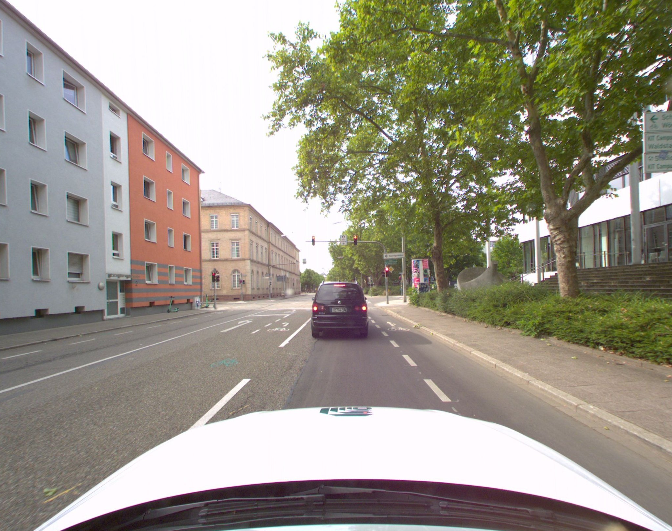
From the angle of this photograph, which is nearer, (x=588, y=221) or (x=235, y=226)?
(x=588, y=221)

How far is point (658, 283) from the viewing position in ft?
37.8

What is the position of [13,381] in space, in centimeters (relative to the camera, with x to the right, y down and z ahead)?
(-582, 207, 570)

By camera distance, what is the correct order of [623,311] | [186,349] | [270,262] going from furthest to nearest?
[270,262] > [186,349] > [623,311]

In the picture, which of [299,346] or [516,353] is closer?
[516,353]

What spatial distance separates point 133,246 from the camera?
19.4 m

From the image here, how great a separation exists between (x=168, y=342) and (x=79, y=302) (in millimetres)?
9266

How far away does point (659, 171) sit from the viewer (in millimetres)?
4122

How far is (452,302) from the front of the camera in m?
13.4

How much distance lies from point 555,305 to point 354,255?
164 ft

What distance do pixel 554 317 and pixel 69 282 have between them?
18792mm

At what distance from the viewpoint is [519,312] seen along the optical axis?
8629 millimetres

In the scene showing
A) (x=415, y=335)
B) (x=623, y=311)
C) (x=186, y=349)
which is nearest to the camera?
(x=623, y=311)

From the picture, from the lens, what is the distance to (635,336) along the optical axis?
5223 millimetres

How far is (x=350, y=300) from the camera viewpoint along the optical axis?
30.0 ft

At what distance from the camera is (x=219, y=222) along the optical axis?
1811 inches

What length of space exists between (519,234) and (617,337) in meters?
13.4

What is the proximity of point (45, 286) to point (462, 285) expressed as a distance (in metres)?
18.1

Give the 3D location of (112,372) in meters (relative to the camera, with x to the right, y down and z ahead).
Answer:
(-4.20, 1.99, 5.93)

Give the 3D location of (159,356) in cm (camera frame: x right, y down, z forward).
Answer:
(-411, 211, 736)

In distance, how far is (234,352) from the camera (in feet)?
24.6

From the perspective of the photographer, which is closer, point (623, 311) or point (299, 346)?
point (623, 311)

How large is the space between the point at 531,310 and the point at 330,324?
17.2ft
